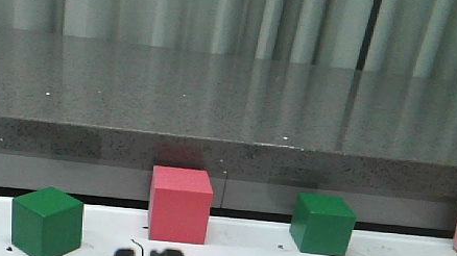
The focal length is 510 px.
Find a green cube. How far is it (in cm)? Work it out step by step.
Position in the image: (47, 218)
Endpoints: (11, 225), (81, 225)
Span in pixels = 81 − 11 = 70 px
True span ≈ 6.4 cm
Depth = focal length × true span ÷ span in pixels = 510 × 6.4 ÷ 70 = 46.6 cm
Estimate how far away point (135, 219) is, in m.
0.563
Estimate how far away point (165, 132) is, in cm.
56.0
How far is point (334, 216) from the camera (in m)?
0.522
